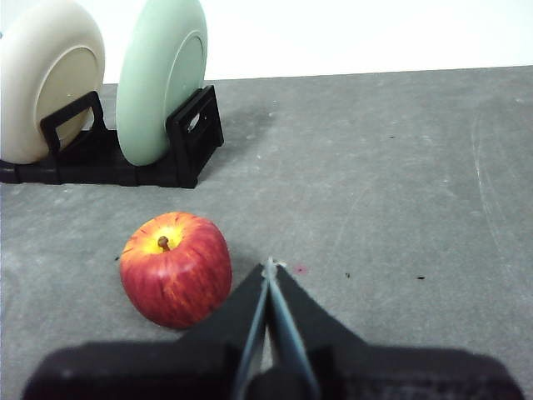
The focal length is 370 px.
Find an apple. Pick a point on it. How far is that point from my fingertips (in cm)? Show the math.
Where the fingertips would meet: pixel (272, 271), depth: about 13.4 cm
Apple: pixel (176, 268), depth: about 22.3 cm
Forward = object depth - fingertip depth = 22.3 - 13.4 = 8.9 cm
Right of the fingertips: about -5.7 cm
Down from the fingertips: about 1.6 cm
Distance = sqrt(forward^2 + right^2 + down^2) = sqrt(8.9^2 + (-5.7)^2 + 1.6^2) = 10.7 cm
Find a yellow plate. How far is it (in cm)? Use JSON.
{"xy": [46, 79], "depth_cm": 38.5}
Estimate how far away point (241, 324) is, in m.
0.086
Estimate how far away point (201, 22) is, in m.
0.397
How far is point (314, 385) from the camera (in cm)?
6.9
